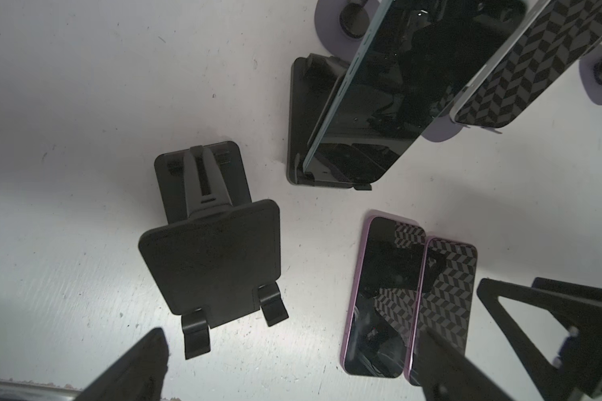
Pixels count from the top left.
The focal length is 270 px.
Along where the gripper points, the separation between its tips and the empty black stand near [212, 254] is 53 millimeters.
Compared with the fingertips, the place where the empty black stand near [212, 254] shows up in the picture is higher.
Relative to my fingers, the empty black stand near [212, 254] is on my left.
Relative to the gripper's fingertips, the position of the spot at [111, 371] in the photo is lower.
